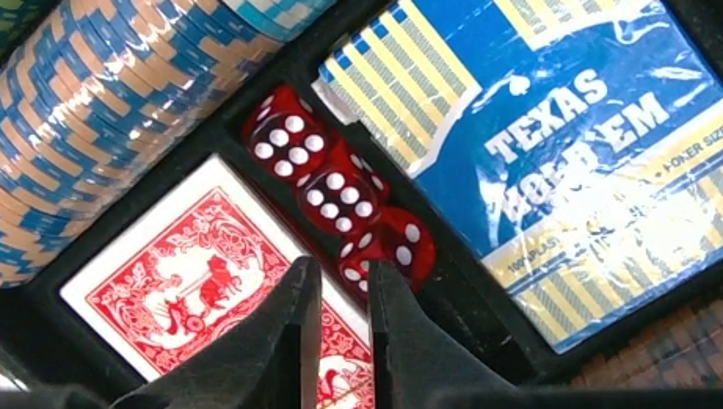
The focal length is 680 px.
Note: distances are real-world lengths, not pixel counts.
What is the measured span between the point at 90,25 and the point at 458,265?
9.7cm

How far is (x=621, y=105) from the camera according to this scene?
141 millimetres

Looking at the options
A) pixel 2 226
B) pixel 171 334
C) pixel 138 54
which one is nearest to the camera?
pixel 138 54

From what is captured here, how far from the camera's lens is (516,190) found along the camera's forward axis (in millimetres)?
152

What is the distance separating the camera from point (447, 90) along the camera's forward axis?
14.6 centimetres

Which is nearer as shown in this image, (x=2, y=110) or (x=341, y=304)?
(x=2, y=110)

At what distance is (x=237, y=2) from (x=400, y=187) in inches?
2.26

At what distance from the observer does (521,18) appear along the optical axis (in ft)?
0.450

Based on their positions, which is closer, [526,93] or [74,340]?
[526,93]

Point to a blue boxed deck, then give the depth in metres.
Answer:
(559, 151), 0.147 metres

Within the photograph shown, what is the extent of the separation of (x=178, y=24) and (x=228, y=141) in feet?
0.121

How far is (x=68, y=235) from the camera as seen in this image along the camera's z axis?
0.167 meters

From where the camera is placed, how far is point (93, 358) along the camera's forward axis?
19.2cm

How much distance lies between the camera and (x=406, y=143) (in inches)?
5.98

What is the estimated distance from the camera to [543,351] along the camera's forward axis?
168 mm

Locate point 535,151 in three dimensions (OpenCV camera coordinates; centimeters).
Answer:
(3.8, -1.2, 14.8)

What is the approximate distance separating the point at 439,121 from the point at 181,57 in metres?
0.056

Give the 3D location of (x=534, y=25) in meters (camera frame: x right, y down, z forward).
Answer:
(0.035, -0.037, 0.137)
